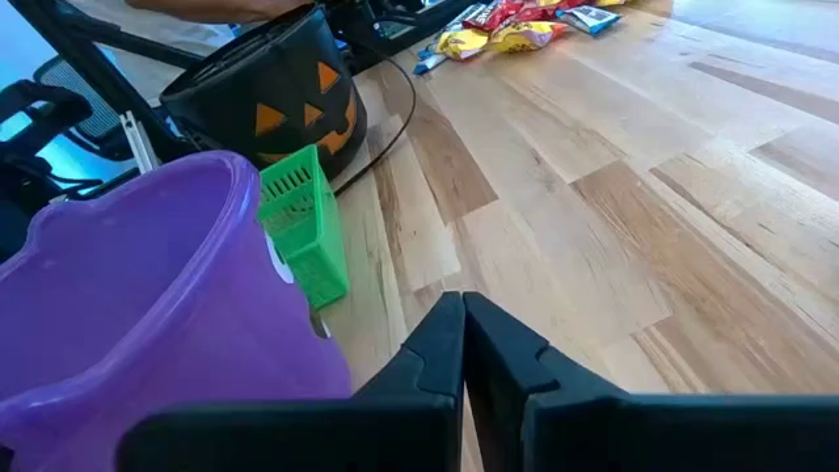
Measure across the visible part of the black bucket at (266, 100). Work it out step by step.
Real size: about 15.6 cm
Edge pixels: (201, 146), (351, 75)
Apparent size = sqrt((351 - 201)^2 + (146 - 75)^2) = 166 px
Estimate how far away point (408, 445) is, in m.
0.036
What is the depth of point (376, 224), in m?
0.348
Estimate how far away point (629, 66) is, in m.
0.362
